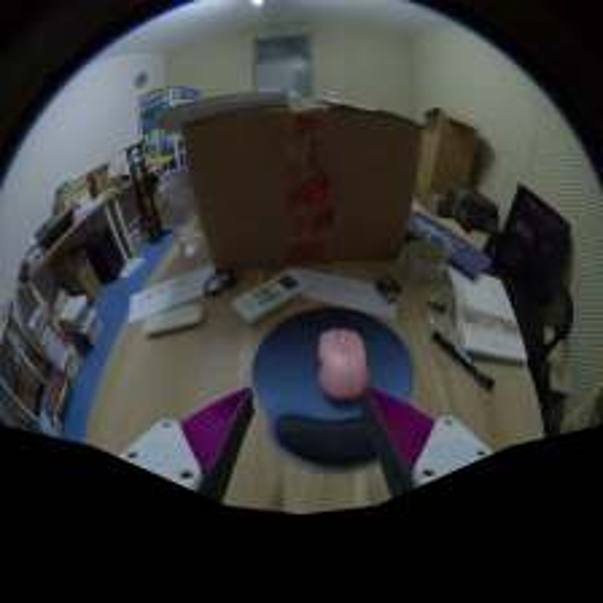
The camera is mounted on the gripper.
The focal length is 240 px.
> Not the length, the width: how wide is the small pink computer mouse located at (340,359)?
6 cm
> Please identify which of the light grey keyboard-like slab located at (273,294) and the round dark blue mouse mat located at (345,405) is nearest the camera.
the round dark blue mouse mat
> distance the big brown cardboard box located at (297,179) and the small pink computer mouse located at (340,359)
29 cm
